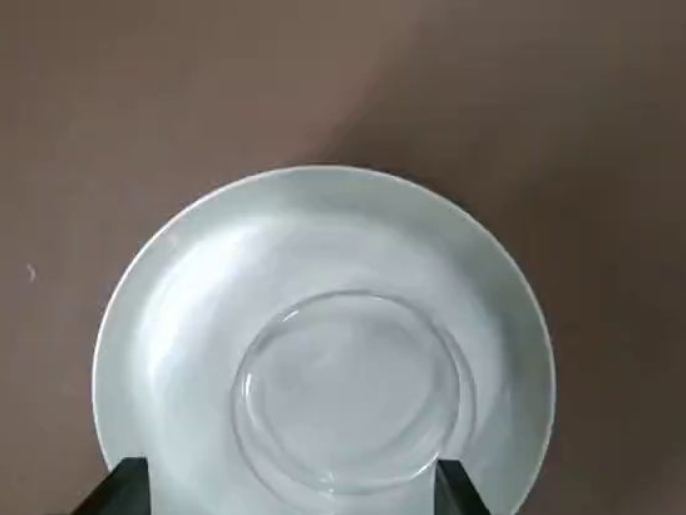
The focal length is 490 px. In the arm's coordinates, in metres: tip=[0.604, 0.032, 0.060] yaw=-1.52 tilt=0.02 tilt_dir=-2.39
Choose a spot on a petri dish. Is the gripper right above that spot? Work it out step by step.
Petri dish: pixel (351, 392)
Where the gripper would land: (301, 409)
Error right in the image ≈ 0.020 m
Error up in the image ≈ 0.008 m
Image right, in the arm's axes = (cos(yaw), sin(yaw)) = (cos(-1.52), sin(-1.52)) = (0.051, -0.999)
Image up, in the arm's axes = (-sin(yaw), cos(yaw)) = (0.999, 0.051)
Move = error right × image right + error up × image up = 0.020 × (0.051, -0.999) + 0.008 × (0.999, 0.051) = (0.009, -0.020) m
Goal = tip + move = (0.604, 0.032) + (0.009, -0.020) = (0.613, 0.012) m
Distance to move = √(0.009² + (-0.020)²) = 0.022 m
Lined up (within 0.02 m)? 0.022 ≥ 0.02, so no
